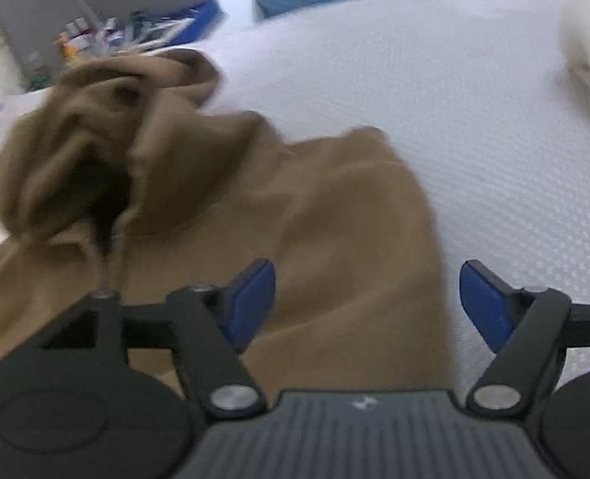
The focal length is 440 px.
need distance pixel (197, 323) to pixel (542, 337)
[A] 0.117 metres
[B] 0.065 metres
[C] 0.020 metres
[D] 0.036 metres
B
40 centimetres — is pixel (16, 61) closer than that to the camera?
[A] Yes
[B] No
B
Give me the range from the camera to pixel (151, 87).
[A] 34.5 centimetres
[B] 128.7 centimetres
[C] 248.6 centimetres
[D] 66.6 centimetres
A
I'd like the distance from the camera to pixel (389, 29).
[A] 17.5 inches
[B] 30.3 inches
A
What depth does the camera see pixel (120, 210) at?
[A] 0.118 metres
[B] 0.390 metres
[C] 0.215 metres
B
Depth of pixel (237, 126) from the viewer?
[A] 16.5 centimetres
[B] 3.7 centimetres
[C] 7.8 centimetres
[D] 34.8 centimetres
D
